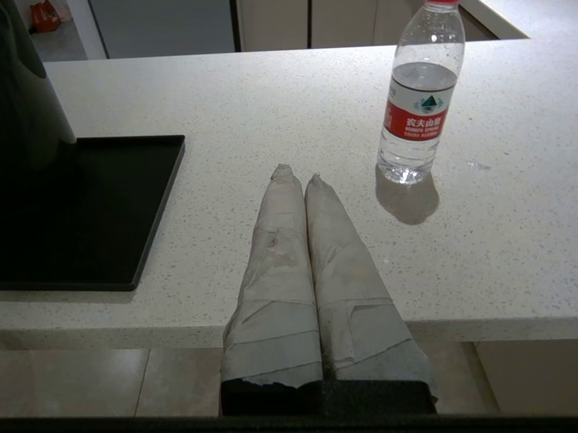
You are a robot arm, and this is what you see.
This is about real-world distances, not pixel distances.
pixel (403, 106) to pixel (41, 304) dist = 38.8 cm
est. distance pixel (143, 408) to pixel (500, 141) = 103.6 cm
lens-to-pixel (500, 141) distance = 49.6 cm
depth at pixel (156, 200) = 42.8 cm
